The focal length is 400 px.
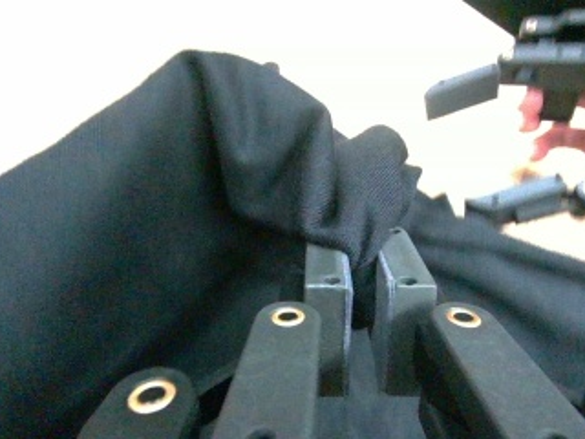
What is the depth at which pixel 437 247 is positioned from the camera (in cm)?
19.8

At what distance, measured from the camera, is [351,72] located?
10.99 inches

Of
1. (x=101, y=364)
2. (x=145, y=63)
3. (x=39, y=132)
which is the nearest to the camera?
(x=101, y=364)

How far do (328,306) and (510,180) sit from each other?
9.20 inches

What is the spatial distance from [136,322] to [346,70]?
21.9 centimetres

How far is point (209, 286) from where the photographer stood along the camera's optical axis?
16.3 centimetres

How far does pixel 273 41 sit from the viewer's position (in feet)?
0.902

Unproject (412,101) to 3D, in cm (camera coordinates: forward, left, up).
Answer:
(27.9, -8.6, 8.4)

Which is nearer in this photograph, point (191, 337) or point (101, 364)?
point (101, 364)

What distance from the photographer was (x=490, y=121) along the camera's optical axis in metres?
0.290

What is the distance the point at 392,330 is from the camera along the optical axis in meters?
0.077

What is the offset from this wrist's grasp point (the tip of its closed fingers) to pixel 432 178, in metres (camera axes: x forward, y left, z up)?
(0.129, -0.072, 0.033)

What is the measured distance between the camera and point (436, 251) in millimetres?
198

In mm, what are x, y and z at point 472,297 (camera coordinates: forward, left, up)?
(189, -88, -38)

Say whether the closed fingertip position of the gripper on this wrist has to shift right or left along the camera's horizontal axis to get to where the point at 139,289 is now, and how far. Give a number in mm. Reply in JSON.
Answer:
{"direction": "left", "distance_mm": 68}

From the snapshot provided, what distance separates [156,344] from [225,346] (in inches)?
0.99

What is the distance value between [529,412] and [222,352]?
12.0cm

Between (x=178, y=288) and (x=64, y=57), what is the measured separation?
157 millimetres

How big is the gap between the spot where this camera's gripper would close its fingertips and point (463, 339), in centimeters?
5.3

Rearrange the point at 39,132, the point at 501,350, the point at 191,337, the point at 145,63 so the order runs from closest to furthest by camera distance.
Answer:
the point at 501,350 → the point at 191,337 → the point at 39,132 → the point at 145,63

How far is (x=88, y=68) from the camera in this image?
22.2 cm

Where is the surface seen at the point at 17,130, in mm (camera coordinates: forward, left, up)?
(191, 128, 42)

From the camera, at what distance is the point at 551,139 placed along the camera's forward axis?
10.18 inches

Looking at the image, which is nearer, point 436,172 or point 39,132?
point 39,132

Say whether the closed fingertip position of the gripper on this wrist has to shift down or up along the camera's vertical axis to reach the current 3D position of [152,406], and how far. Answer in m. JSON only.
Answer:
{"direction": "down", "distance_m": 0.018}

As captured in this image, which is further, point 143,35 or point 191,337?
point 143,35

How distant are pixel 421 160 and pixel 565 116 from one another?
3.21 inches
